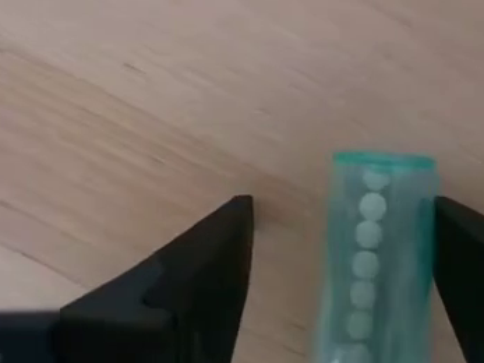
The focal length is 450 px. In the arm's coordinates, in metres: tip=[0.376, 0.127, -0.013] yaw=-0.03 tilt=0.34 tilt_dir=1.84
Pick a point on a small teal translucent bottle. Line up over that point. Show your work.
Small teal translucent bottle: at (378, 261)
Going straight down, the gripper lands at: (352, 213)
Error right in the picture ≈ 0.006 m
Error up in the picture ≈ -0.009 m
Picture right, in the arm's axes = (cos(yaw), sin(yaw)) = (cos(-0.03), sin(-0.03)) = (1.000, -0.030)
Picture up, in the arm's axes = (-sin(yaw), cos(yaw)) = (0.030, 1.000)
Move = error right × picture right + error up × picture up = 0.006 × (1.000, -0.030) + (-0.009) × (0.030, 1.000) = (0.006, -0.009) m
Target = tip + move = (0.376, 0.127) + (0.006, -0.009) = (0.382, 0.118) m
Length of the move = √(0.006² + (-0.009)²) = 0.011 m
Lined up before moving (within 0.02 m)? 0.011 < 0.02, so yes
